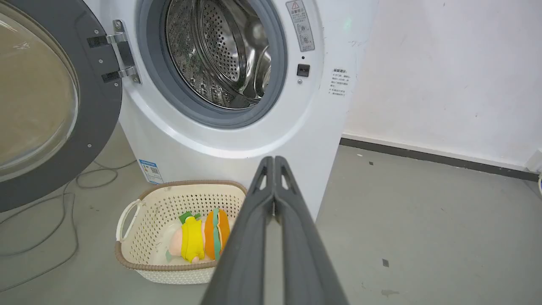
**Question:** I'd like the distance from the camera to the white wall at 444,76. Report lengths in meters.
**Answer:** 0.742 meters.

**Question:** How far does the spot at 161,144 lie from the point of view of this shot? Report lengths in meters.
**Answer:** 0.604 meters.

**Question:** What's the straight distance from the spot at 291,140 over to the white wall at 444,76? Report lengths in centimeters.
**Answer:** 70.5 centimeters.

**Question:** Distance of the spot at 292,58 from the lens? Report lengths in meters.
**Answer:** 0.386 meters.

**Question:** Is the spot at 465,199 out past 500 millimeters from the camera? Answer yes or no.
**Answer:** Yes.

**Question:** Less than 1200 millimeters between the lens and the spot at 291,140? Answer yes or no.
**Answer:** Yes.

